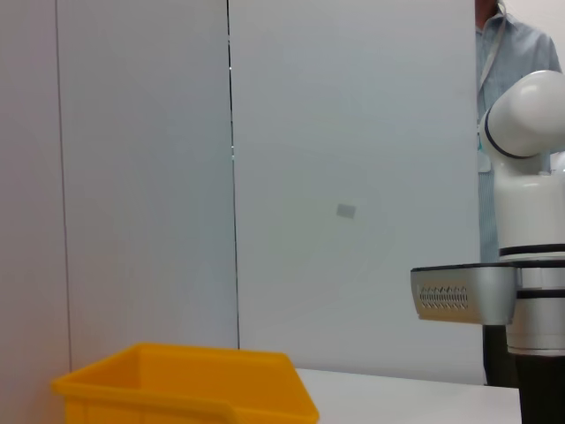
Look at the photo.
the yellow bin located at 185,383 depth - 0.593 metres.
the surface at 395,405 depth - 0.732 metres.
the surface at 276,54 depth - 0.899 metres.
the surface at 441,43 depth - 0.827 metres.
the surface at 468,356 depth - 0.839 metres.
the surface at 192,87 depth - 0.816 metres.
